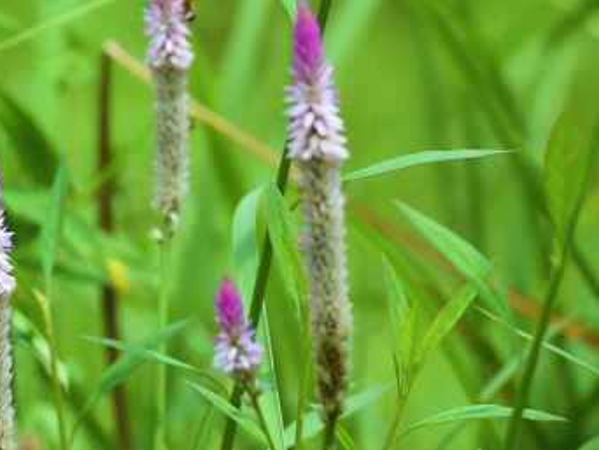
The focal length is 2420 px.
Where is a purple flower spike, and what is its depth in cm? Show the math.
Location: (321, 207)
Edges: (303, 4), (335, 417)
Apparent size = √((335 − 303)² + (417 − 4)²) = 414 px
Real size ≈ 13.2 cm
Depth = focal length × real size ÷ apparent size = 2420 × 13.2 ÷ 414 = 77.2 cm
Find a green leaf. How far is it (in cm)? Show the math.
Location: (417, 161)
Edges: (342, 177), (512, 151)
Apparent size = √((512 − 342)² + (177 − 151)²) = 172 px
Real size ≈ 6.1 cm
Depth = focal length × real size ÷ apparent size = 2420 × 6.1 ÷ 172 = 85.8 cm
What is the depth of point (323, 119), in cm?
76.8
